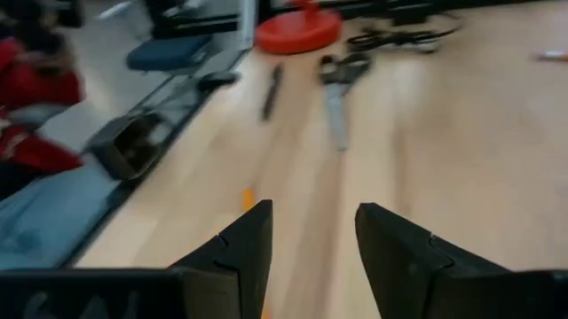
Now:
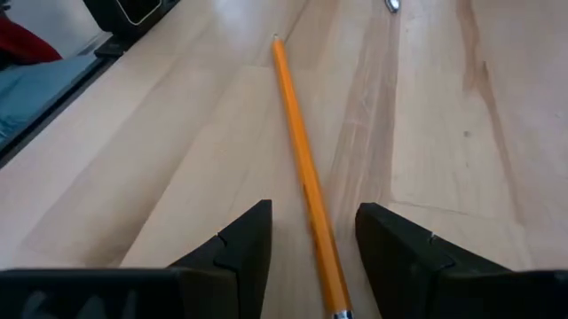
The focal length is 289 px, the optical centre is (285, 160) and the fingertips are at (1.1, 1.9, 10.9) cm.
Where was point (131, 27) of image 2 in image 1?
[133, 179]
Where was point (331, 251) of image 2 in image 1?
out of view
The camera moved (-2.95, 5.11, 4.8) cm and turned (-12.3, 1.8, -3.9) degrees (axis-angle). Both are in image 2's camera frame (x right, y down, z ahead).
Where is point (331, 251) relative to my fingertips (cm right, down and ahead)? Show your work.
Same point in image 1: out of view, so can't triangulate
Depth by eye ≈ 10.1 cm
Right of the camera = (x - centre x) × depth / focal length = (331 - 285) × 10.1 / 289 = 1.6 cm
Down from the camera = (y - centre y) × depth / focal length = (251 - 160) × 10.1 / 289 = 3.2 cm
Offset = (right, down, depth) - fingertips = (1.6, 3.2, 10.1) - (1.1, 1.9, 10.9) = (0.5, 1.3, -0.8) cm
Between the fingers? yes
